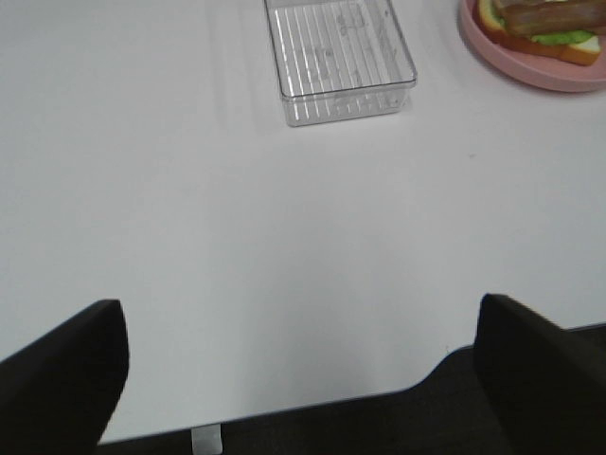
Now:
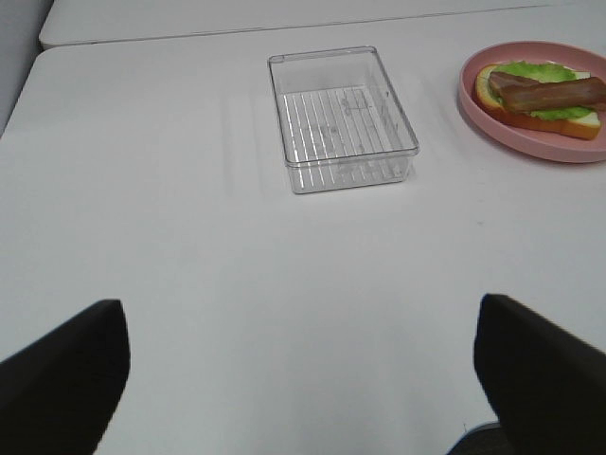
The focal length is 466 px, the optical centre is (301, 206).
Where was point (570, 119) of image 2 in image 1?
[571, 45]
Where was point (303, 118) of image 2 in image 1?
[296, 38]
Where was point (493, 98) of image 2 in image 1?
[495, 18]
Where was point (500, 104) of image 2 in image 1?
[502, 26]
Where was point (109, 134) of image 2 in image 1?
[90, 56]
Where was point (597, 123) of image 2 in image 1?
[597, 49]
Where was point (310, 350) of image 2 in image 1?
[308, 283]
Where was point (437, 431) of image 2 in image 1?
[422, 354]
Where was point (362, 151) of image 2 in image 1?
[358, 78]
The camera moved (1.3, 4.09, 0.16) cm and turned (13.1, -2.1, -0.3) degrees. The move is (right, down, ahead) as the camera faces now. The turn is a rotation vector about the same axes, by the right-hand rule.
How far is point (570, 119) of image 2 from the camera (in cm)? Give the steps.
In image 1: (571, 45)
Lens distortion: small
Corrected for the turn = (571, 45) rotated by (-13.1, 2.1, 0.3) degrees = (581, 157)
Disparity in y = 157 - 119 = 38 px
Pixels from centre = 157 - 206 = -49 px
Depth = (focal length * move down - pixels from centre * move ahead) / disparity = (466 * 4.09 - (-49) * 0.16) / 38 = (1905.94 - (-7.84)) / 38 = 1913.78 / 38 = 50.4 cm
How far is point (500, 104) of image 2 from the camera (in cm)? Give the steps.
In image 1: (502, 26)
Lens distortion: small
Corrected for the turn = (502, 26) rotated by (-13.1, 2.1, 0.3) degrees = (511, 140)
Disparity in y = 140 - 104 = 36 px
Pixels from centre = 140 - 206 = -66 px
Depth = (focal length * move down - pixels from centre * move ahead) / disparity = (466 * 4.09 - (-66) * 0.16) / 36 = (1905.94 - (-10.56)) / 36 = 1916.5 / 36 = 53.2 cm
